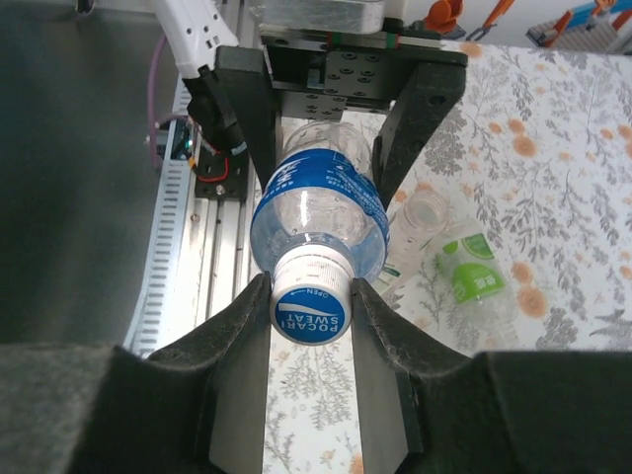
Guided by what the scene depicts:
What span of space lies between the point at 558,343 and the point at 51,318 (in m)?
0.631

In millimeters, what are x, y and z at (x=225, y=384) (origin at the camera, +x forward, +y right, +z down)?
(33, -8, 13)

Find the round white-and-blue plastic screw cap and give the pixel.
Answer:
(312, 314)

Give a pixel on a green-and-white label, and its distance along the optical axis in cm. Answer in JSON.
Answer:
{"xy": [476, 281], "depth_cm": 46.4}

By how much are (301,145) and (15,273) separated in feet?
1.485

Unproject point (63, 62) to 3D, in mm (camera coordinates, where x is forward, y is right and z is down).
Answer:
(600, -397, -270)

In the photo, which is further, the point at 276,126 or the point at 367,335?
the point at 276,126

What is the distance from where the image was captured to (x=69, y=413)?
3.1 centimetres

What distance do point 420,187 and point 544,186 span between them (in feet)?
0.668

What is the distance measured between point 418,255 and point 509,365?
34.9 centimetres

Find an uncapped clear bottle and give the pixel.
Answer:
[425,212]

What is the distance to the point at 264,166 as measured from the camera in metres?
0.217

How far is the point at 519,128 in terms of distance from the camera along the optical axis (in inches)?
25.29

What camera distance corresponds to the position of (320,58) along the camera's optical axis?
0.185 m

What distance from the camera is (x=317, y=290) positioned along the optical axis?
0.127 meters

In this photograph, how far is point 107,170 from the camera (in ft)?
1.754

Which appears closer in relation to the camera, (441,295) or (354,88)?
(354,88)

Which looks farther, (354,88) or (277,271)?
(354,88)

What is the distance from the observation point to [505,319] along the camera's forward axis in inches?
20.02

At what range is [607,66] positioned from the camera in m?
0.728
